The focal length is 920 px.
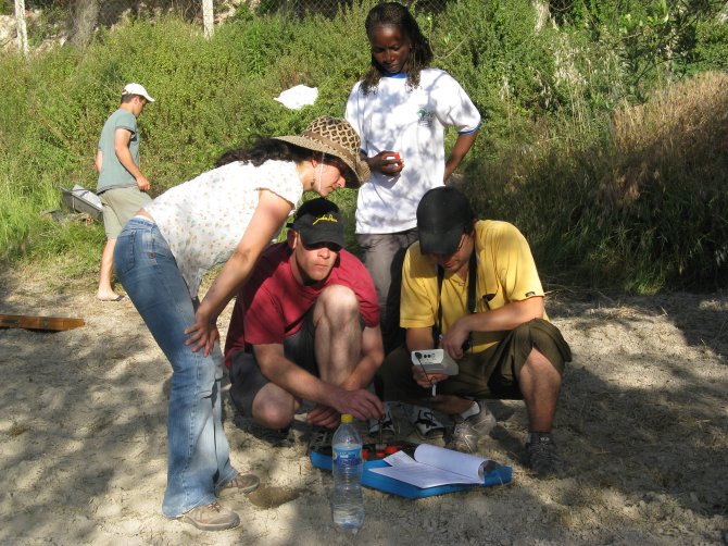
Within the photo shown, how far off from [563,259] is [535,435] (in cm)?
352

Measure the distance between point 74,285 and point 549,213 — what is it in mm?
4241

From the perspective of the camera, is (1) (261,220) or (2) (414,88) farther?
(2) (414,88)

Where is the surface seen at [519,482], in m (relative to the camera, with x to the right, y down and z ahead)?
(0.69, 0.92, 4.03)

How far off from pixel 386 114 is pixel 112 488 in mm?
2323

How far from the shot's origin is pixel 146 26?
12898 millimetres

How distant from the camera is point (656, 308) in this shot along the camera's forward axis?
666 centimetres

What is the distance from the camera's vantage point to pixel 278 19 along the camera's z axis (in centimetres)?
1351

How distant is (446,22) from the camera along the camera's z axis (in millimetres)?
11742

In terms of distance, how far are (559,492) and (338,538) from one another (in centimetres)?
100

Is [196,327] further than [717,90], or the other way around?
[717,90]

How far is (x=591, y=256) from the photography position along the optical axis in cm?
732

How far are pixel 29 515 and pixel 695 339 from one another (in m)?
4.18

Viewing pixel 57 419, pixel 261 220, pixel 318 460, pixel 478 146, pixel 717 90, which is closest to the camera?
pixel 261 220

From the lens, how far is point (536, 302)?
13.6 ft

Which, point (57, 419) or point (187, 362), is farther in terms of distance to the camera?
point (57, 419)

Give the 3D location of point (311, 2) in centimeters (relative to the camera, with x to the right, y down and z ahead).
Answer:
(-84, -429, 1455)

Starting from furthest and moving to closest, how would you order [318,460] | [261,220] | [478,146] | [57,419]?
1. [478,146]
2. [57,419]
3. [318,460]
4. [261,220]

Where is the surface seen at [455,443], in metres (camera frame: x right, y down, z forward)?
(0.44, 0.82, 4.41)

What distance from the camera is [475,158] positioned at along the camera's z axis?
31.0ft

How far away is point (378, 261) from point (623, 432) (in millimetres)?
1513

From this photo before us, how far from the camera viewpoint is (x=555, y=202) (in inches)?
303

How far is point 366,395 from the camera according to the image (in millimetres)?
4012
